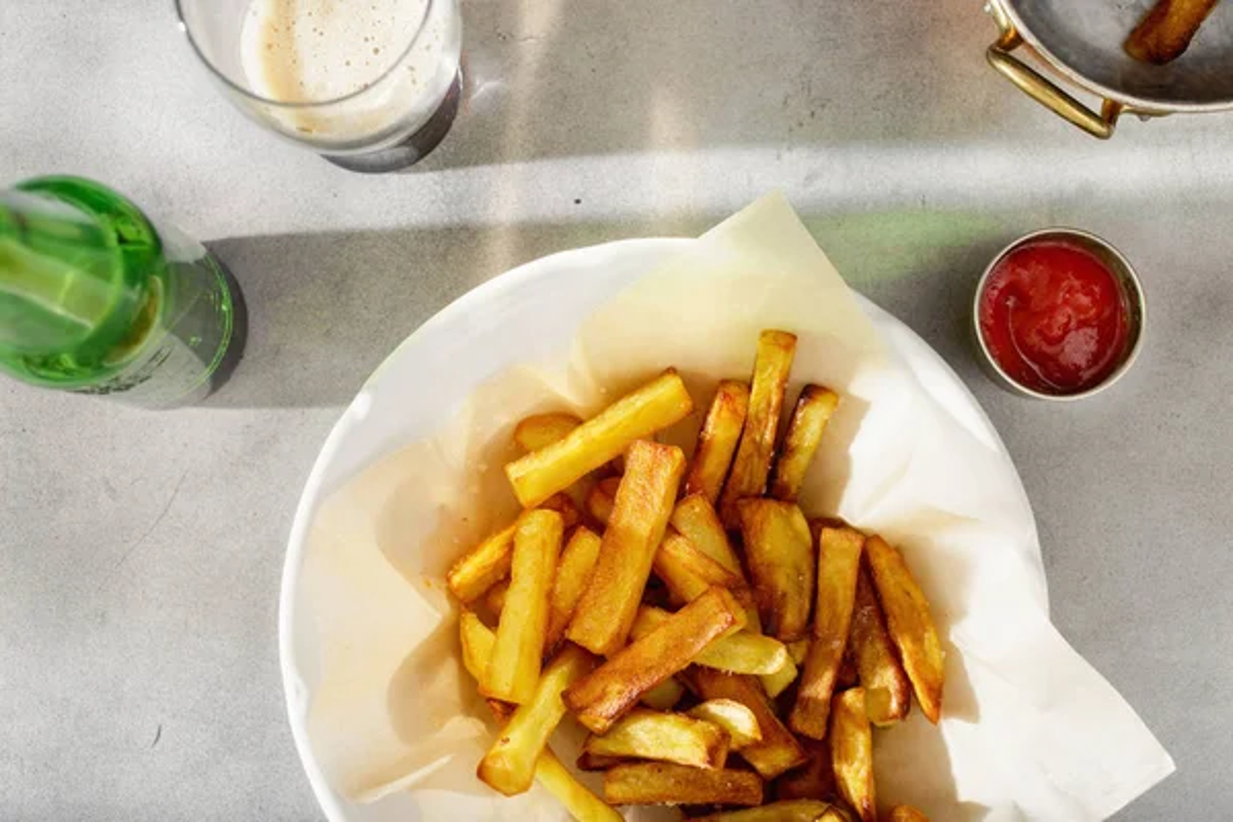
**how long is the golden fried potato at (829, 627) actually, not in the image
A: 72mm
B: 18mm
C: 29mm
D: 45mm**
A

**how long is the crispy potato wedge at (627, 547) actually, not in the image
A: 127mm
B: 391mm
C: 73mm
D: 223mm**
C

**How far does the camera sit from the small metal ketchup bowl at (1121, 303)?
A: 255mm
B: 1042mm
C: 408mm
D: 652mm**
D

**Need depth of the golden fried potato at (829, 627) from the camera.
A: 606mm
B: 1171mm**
A

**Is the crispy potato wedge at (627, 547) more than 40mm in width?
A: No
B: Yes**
A

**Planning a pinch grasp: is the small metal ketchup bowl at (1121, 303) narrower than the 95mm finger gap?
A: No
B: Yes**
B

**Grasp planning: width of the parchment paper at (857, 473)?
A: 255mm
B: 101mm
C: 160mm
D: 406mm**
A

